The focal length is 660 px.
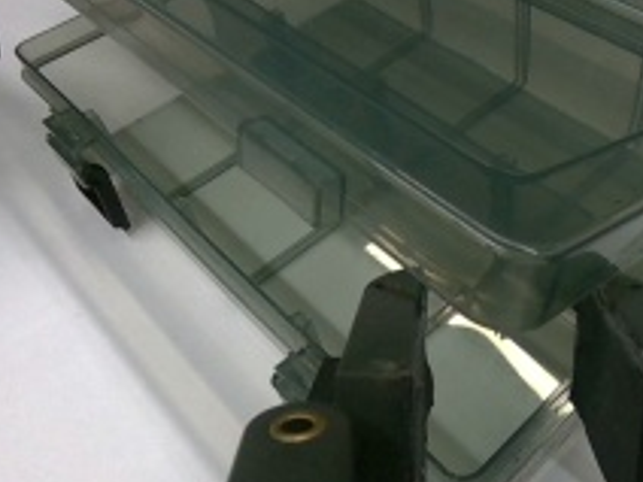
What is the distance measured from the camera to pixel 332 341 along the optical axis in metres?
0.180

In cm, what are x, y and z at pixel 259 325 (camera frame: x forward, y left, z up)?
(19.0, 1.6, -2.4)

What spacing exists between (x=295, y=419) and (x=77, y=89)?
199 millimetres

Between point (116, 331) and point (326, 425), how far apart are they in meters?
0.145

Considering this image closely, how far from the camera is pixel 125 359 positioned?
0.636 ft

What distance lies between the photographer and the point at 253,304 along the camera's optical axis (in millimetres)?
148

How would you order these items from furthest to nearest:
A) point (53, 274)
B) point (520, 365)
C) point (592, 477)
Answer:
point (53, 274)
point (520, 365)
point (592, 477)

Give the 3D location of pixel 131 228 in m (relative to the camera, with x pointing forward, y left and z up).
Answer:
(0.226, 0.059, 0.003)

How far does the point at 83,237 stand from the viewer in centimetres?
22.7

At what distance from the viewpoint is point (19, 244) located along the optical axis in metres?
0.232

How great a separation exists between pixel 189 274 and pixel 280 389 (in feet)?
0.294

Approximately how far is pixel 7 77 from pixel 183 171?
106 mm

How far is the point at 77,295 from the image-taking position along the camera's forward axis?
0.697 feet

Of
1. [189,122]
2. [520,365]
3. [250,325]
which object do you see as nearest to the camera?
[520,365]

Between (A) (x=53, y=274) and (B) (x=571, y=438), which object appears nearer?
(B) (x=571, y=438)

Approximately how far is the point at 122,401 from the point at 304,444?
0.131m

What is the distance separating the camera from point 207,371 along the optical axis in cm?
18.5

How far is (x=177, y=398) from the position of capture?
18.2 centimetres

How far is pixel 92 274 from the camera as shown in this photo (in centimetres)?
21.7

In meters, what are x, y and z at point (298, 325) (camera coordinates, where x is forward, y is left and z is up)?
(0.127, 0.004, -0.016)

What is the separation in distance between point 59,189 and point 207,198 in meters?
0.055

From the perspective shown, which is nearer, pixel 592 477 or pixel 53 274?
pixel 592 477
